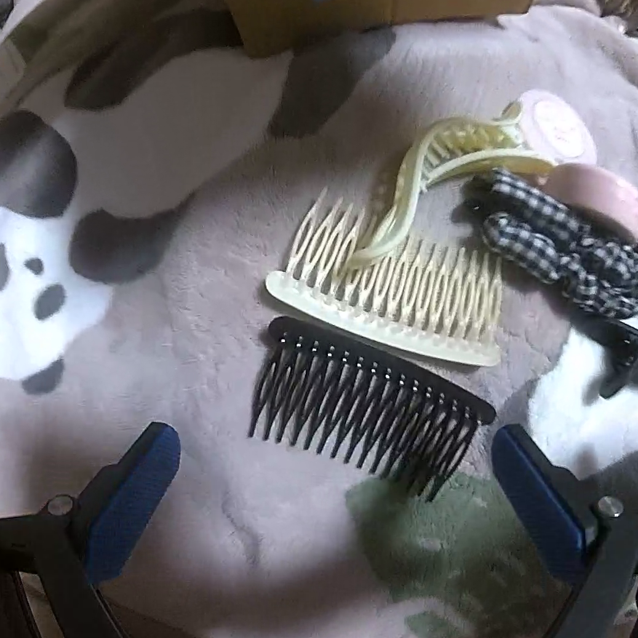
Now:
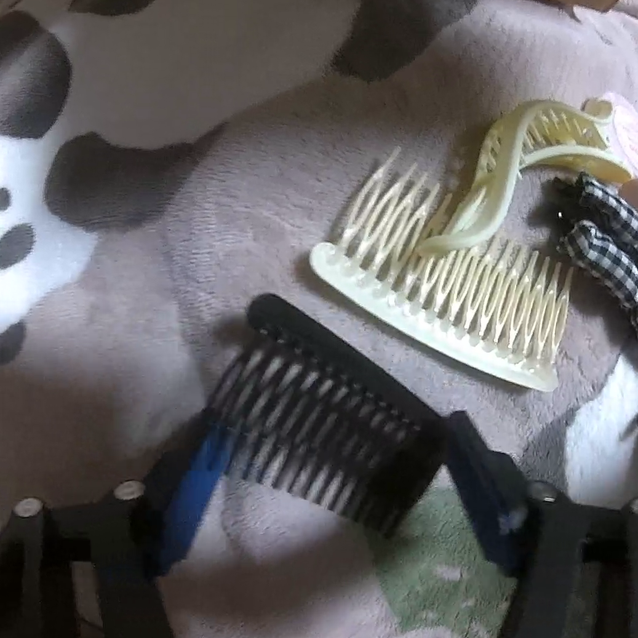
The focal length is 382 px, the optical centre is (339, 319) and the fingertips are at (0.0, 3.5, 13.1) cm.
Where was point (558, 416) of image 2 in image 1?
[518, 388]
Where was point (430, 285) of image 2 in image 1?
[368, 291]
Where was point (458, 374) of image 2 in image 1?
[406, 361]
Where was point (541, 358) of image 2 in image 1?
[481, 338]
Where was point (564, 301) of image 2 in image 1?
[497, 285]
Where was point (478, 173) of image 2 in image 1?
[397, 193]
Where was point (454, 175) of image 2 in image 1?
[379, 199]
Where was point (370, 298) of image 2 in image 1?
[319, 308]
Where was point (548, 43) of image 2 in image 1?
[462, 62]
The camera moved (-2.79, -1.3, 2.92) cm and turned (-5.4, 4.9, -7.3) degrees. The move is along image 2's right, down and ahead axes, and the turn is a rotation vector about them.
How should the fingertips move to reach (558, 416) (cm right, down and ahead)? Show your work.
Match in image 1: (518, 388)
Lens distortion: too large to triangulate
Depth ≈ 12.7 cm
Right of the camera ≈ 8.5 cm
Down from the camera ≈ 3.7 cm
From the fingertips = (right, down, depth) − fingertips = (8.5, 3.7, 12.7) − (0.0, 3.5, 13.1) = (8.5, 0.2, -0.4) cm
If I closed now, would that point be between the fingertips? no
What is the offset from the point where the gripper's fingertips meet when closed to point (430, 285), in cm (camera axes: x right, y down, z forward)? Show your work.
Match in image 1: (368, 291)
Lens distortion: small
Corrected for the turn = (368, 291) rotated by (5.4, -4.9, 7.3) degrees = (341, 257)
Parallax in x = 341 − 430 = -89 px
Pixels from centre = 341 − 339 = 2 px
Depth = (focal length × move right − pixels from centre × move ahead) / parallax = (382 × (-2.79) − 2 × 2.92) / (-89) = (-1065.78 − 5.84) / (-89) = -1071.62 / (-89) = 12.0 cm
Right of the camera = (x − centre x) × depth / focal length = (430 − 339) × 12.0 / 382 = 2.9 cm
Down from the camera = (y − centre y) × depth / focal length = (285 − 319) × 12.0 / 382 = -1.1 cm
From the fingertips = (right, down, depth) − fingertips = (2.9, -1.1, 12.0) − (0.0, 3.5, 13.1) = (2.9, -4.6, -1.1) cm
If I closed now, would that point be between the fingertips? no
